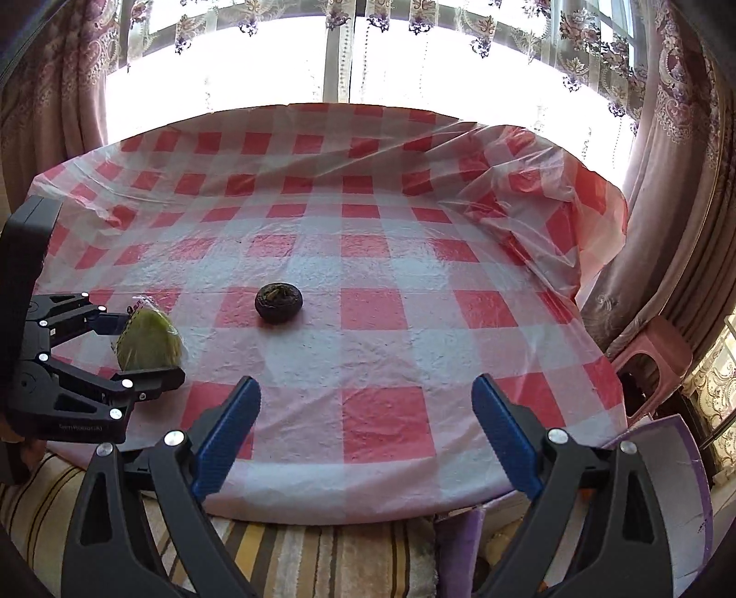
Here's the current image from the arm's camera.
1. Say the depth of point 322,543.
(A) 30 millimeters
(B) 47 millimeters
(C) 117 millimeters
(D) 74 millimeters
C
2. Please determine how far apart point 523,451 and point 439,208 are.
(A) 230 millimeters
(B) 909 millimeters
(C) 457 millimeters
(D) 115 millimeters
C
3. What distance is point 224,248 from the camera at?
(A) 518 millimeters
(B) 319 millimeters
B
4. Depth comparison between point 351,447 and point 439,208: which is farther?
(A) point 439,208
(B) point 351,447
A
